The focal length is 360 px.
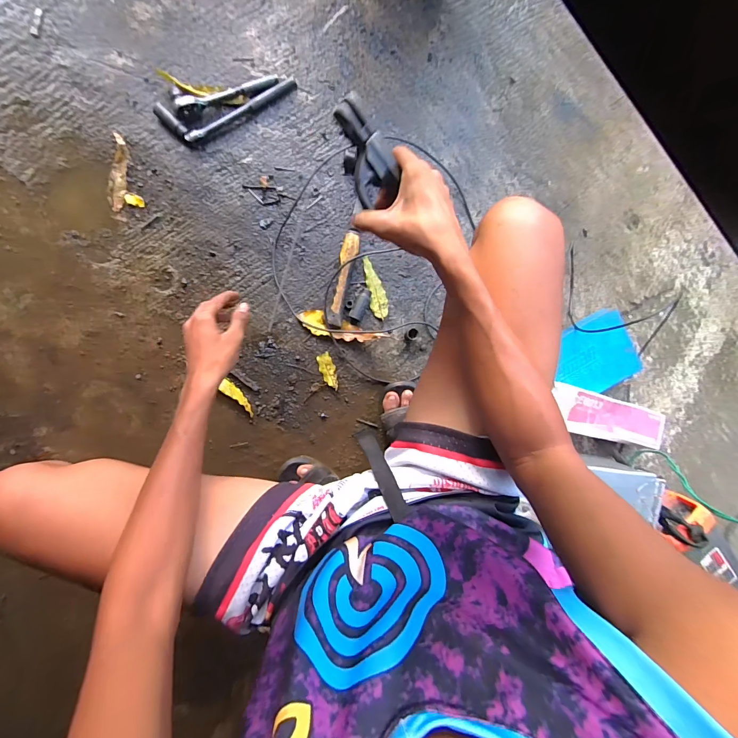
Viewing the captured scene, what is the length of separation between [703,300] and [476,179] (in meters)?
0.68

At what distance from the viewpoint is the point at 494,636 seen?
8.98 inches

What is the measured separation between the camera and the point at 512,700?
195 mm

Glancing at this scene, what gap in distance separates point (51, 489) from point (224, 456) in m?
0.33

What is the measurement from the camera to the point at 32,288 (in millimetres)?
650

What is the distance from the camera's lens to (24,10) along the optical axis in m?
0.61

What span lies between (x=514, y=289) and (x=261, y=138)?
569 millimetres

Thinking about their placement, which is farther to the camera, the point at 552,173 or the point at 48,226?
the point at 552,173

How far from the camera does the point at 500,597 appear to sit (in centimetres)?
25.7

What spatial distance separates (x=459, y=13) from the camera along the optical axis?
0.73 m

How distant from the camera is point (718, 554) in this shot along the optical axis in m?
0.70

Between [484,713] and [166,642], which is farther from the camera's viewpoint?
[166,642]

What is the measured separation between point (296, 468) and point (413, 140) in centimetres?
68.5

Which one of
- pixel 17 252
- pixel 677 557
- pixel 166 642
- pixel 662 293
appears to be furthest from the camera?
pixel 662 293

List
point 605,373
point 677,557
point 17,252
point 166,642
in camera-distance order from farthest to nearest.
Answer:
point 605,373, point 17,252, point 166,642, point 677,557

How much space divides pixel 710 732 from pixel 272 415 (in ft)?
2.16

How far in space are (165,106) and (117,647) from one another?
771 millimetres

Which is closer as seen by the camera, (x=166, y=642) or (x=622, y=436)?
(x=166, y=642)

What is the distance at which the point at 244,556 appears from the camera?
1.409 ft

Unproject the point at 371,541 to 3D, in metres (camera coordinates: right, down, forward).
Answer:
(0.003, 0.177, 0.375)

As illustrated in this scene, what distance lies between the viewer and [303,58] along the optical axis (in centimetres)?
68.0

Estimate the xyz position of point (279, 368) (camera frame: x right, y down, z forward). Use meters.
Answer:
(-0.174, -0.001, 0.710)

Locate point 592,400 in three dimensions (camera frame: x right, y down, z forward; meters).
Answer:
(0.449, 0.064, 0.733)
